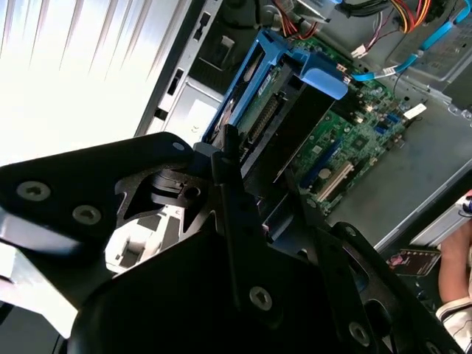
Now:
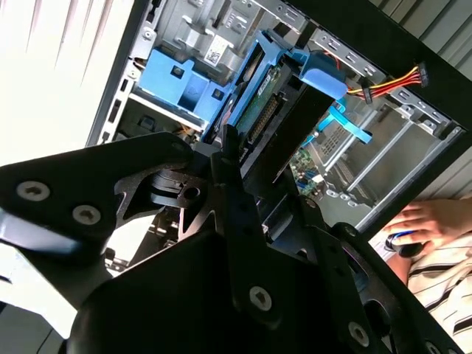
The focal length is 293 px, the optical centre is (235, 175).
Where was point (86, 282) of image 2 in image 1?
on the gripper
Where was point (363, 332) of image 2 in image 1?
on the gripper
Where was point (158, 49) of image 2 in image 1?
out of view
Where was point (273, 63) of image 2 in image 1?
moved
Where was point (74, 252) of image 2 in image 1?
on the gripper
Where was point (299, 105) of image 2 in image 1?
moved
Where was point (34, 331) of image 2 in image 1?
hidden
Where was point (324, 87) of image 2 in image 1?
moved
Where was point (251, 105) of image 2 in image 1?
moved
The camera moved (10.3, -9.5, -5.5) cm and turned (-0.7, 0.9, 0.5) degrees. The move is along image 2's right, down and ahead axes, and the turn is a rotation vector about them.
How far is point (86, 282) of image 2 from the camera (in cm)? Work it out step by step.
Same point in image 1: it moves with the camera, so can't triangulate
Estimated depth ≈ 6.6 cm
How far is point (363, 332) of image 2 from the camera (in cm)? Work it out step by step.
Same point in image 1: it moves with the camera, so can't triangulate
Estimated depth ≈ 7.1 cm
